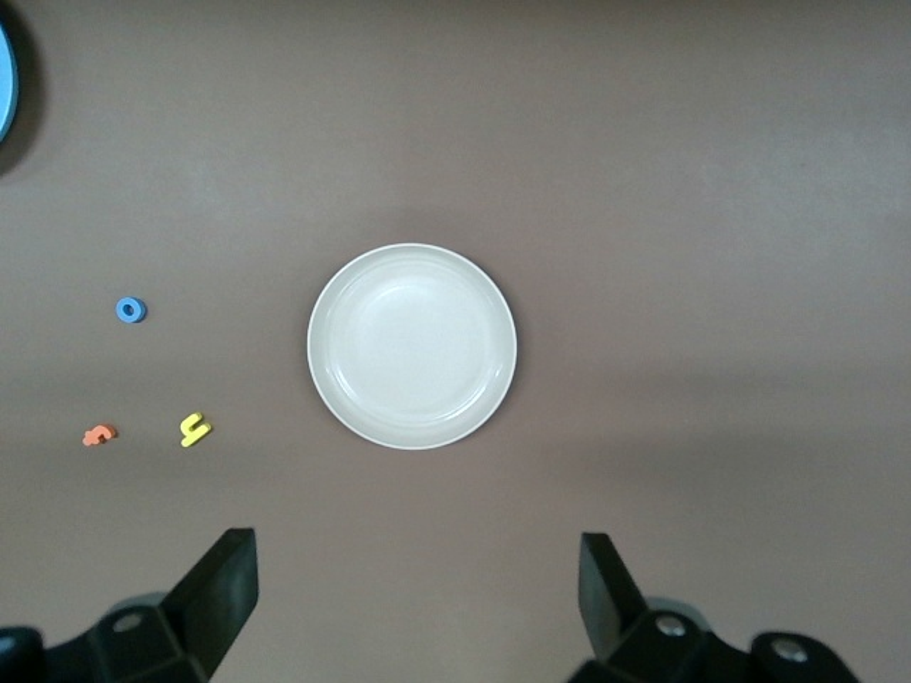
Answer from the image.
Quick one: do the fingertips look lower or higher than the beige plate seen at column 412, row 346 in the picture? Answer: lower
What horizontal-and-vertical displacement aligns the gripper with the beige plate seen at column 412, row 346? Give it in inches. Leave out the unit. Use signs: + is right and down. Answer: (-1.3, -0.5)
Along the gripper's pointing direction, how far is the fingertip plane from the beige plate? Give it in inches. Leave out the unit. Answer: 15.1
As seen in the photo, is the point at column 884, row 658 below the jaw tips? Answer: yes
